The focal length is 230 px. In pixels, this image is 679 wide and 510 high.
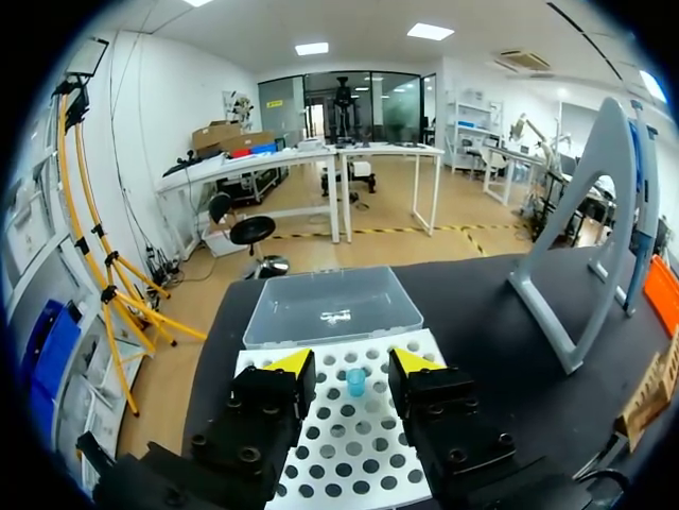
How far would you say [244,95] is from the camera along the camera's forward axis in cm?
311.9

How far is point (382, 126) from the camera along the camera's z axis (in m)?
4.752

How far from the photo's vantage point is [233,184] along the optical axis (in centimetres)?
239.7

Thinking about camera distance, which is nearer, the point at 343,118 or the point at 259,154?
the point at 259,154

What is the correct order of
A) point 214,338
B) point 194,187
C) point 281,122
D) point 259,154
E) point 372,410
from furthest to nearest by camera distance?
point 281,122
point 194,187
point 259,154
point 214,338
point 372,410

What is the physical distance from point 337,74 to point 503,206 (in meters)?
4.619

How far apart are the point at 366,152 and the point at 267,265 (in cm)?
103.7

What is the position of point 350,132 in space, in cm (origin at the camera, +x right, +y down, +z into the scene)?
(-0.4, -169.2, 249.7)

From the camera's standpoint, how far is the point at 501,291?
0.823 ft

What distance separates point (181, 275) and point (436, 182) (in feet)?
7.411

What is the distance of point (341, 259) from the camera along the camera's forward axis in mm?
1657

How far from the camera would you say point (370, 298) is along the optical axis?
239 mm

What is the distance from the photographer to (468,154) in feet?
11.273

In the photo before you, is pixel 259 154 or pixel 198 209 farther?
pixel 198 209

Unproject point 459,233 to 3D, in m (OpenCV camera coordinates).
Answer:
(1.010, -0.305, 1.909)

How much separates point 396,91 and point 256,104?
335.2cm

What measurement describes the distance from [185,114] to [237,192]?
4.427ft

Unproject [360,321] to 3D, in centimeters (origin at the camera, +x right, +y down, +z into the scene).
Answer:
(0.9, 5.5, 22.1)

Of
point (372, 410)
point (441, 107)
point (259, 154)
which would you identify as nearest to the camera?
point (372, 410)

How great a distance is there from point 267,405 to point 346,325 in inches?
6.01

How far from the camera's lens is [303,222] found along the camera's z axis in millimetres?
2194

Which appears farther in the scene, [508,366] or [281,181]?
[281,181]

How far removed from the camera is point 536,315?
20.3 cm
